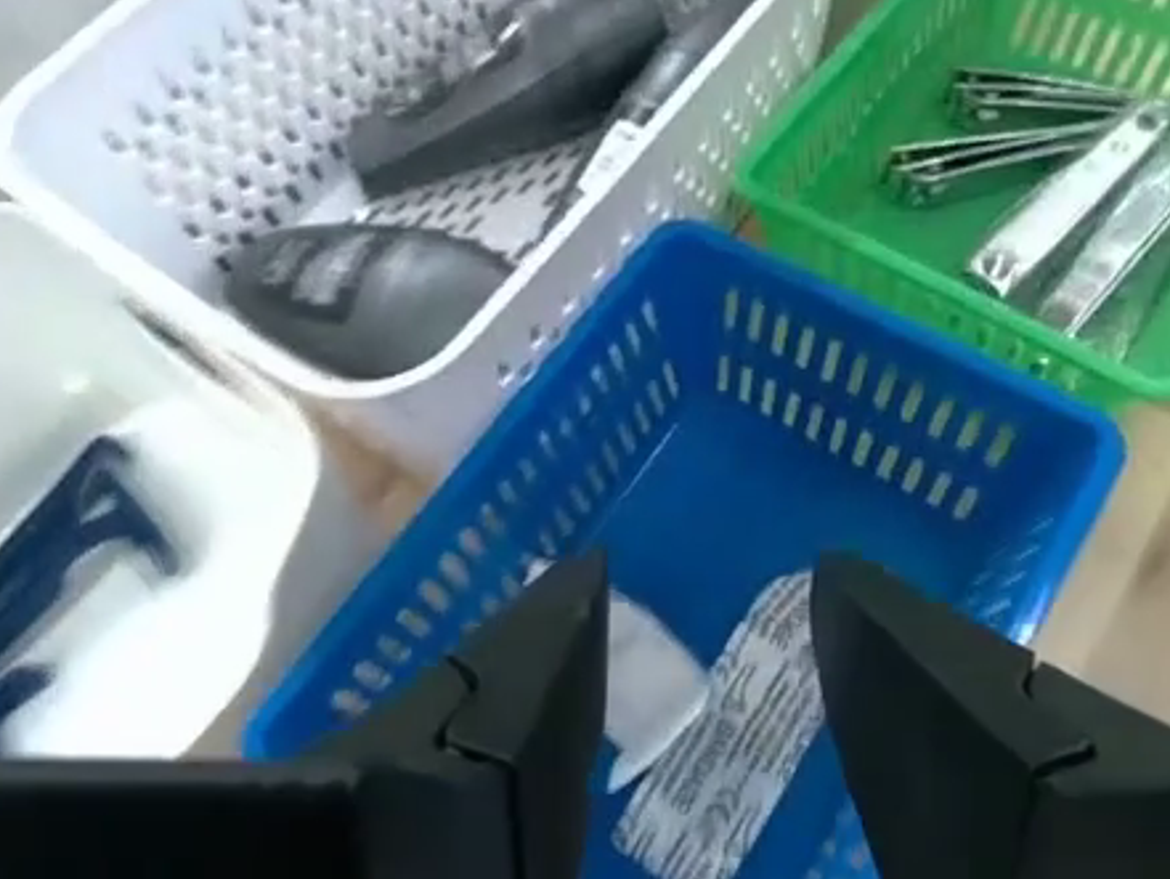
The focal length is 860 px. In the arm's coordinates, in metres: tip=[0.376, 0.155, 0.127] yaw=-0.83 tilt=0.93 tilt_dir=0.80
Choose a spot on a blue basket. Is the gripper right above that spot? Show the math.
Blue basket: pixel (845, 468)
Spot straight below the gripper: (718, 780)
Offset right in the image ≈ 0.038 m
Offset up in the image ≈ 0.077 m
Image right, in the arm's axes = (cos(yaw), sin(yaw)) = (cos(-0.83), sin(-0.83)) = (0.675, -0.738)
Image up, in the arm's axes = (-sin(yaw), cos(yaw)) = (0.738, 0.675)
Move = offset right * image right + offset up * image up = 0.038 * (0.675, -0.738) + 0.077 * (0.738, 0.675) = (0.082, 0.024) m
Goal = tip + move = (0.376, 0.155) + (0.082, 0.024) = (0.458, 0.179) m
Length of the move = sqrt(0.082^2 + 0.024^2) = 0.085 m
Lined up (within 0.02 m)? 0.085 >= 0.02, so no
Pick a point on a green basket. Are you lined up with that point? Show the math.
Green basket: pixel (1107, 126)
Spot straight below the gripper: (718, 780)
Offset right in the image ≈ 0.125 m
Offset up in the image ≈ 0.174 m
Image right, in the arm's axes = (cos(yaw), sin(yaw)) = (cos(-0.83), sin(-0.83)) = (0.675, -0.738)
Image up, in the arm's axes = (-sin(yaw), cos(yaw)) = (0.738, 0.675)
Move = offset right * image right + offset up * image up = 0.125 * (0.675, -0.738) + 0.174 * (0.738, 0.675) = (0.213, 0.025) m
Goal = tip + move = (0.376, 0.155) + (0.213, 0.025) = (0.589, 0.180) m
Length of the move = sqrt(0.213^2 + 0.025^2) = 0.214 m
Lined up (within 0.02 m)? 0.214 >= 0.02, so no
